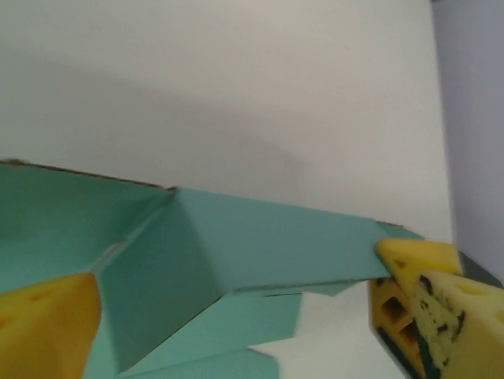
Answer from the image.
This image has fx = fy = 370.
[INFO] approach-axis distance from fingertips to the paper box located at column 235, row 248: 0.024 metres
